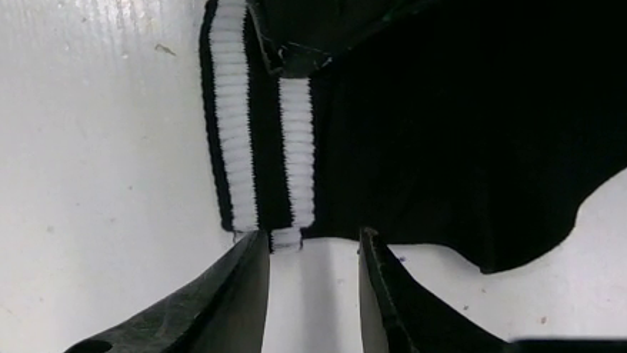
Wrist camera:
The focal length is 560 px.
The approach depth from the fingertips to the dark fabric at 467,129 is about 57 millimeters.
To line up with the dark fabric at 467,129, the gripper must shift right.
